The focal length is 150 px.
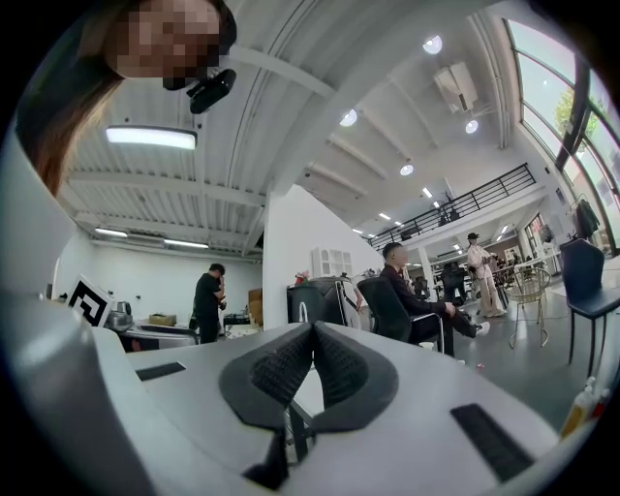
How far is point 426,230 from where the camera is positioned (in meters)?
5.666

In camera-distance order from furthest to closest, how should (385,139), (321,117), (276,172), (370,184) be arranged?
(370,184) > (385,139) > (276,172) > (321,117)

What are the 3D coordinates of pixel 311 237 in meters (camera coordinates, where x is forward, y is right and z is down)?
(3.337, -0.045, -0.279)

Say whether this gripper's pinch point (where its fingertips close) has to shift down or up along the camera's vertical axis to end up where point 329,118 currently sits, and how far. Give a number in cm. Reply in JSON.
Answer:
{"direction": "up", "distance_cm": 126.2}

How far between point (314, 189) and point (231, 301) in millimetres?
5847

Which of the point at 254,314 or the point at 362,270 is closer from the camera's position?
the point at 254,314

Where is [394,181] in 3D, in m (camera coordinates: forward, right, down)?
(6.336, 4.003, -3.376)

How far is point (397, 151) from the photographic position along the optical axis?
522.7 centimetres

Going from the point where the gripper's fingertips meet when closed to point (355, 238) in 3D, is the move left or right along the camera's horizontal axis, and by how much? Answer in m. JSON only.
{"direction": "right", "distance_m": 1.234}

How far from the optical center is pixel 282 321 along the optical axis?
162.4 centimetres

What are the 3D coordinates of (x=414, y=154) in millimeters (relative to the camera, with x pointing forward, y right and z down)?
(5151, 4512, -4292)

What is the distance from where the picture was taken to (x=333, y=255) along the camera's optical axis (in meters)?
3.313

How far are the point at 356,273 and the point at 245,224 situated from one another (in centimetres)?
305.6

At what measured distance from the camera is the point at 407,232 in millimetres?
6203

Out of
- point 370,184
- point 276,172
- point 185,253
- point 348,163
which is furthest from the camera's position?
point 370,184

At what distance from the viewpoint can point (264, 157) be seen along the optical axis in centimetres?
172.0

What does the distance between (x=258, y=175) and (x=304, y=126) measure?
108.3cm

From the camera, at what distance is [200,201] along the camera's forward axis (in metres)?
2.361

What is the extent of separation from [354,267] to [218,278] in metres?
3.085

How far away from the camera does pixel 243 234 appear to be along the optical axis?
370.5cm

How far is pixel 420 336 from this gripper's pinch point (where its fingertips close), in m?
1.295

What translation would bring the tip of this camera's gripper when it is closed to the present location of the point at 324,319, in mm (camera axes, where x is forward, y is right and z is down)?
(1276, 112, 635)

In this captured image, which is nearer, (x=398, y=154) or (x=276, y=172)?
(x=276, y=172)

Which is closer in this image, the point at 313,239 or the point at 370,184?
the point at 313,239

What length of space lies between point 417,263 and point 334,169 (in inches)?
250.27

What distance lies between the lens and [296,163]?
1.582 meters

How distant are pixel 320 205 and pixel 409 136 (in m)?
4.990
